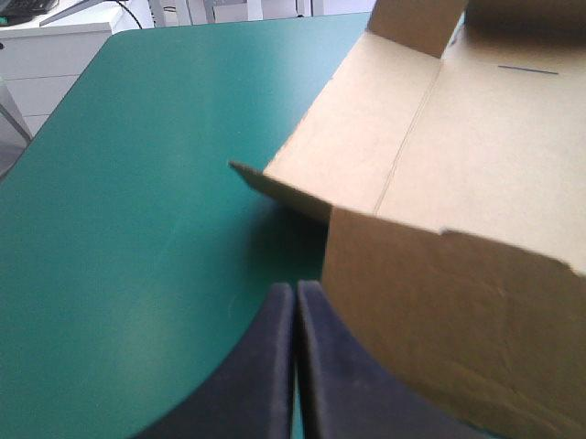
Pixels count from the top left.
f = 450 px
(1) does the camera sit more than 95 centimetres from the tabletop seen at column 138, row 183
Solution: No.
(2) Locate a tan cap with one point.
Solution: Not in frame.
(3) I need the actual distance from the point at column 428, row 419 to the point at column 197, row 319, not the on-screen one. Report lengths in centimetres. Round it. Don't use digits.
Solution: Twenty-eight centimetres.
(4) Which is closer to where the photo was taken from, the point at column 369, row 391 or the point at column 78, row 341?
Solution: The point at column 369, row 391.
